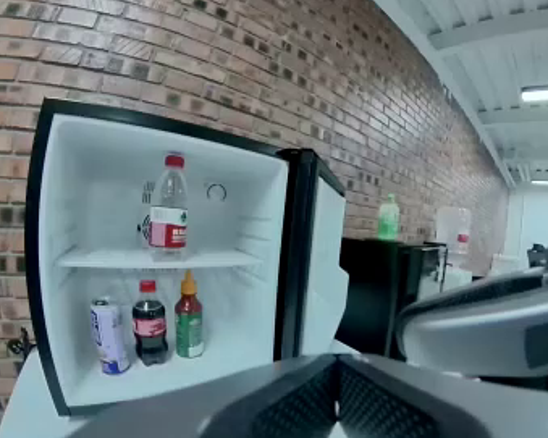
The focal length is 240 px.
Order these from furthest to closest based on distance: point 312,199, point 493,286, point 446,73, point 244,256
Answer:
point 446,73 → point 244,256 → point 312,199 → point 493,286

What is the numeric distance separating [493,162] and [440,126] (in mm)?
2564

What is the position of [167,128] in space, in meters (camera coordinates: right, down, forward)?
(-0.162, -0.135, 0.358)

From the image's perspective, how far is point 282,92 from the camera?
0.90 metres

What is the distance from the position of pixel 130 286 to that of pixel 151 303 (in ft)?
0.46

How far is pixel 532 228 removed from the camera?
3262mm

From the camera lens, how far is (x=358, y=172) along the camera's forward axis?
1.16 meters

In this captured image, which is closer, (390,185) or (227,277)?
(227,277)

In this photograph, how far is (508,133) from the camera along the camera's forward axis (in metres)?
2.66

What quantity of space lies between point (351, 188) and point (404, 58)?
3.570ft

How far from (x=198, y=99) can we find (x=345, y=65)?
29.62 inches

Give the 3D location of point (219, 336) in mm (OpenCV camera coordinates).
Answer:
(-143, 284, 565)

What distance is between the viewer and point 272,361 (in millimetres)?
464

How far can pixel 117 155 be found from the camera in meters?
0.45

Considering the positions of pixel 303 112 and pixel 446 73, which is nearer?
pixel 303 112

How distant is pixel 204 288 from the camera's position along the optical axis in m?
0.61

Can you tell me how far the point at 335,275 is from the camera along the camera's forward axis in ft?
2.37

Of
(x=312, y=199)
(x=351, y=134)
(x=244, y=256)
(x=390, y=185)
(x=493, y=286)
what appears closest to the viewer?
(x=493, y=286)

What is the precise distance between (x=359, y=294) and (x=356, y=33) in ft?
4.35

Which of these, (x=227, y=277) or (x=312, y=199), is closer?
(x=312, y=199)

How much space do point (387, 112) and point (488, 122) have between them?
2.68 m

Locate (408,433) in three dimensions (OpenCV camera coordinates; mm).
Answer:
(39, 68, 52)

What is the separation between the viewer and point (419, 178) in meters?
1.51
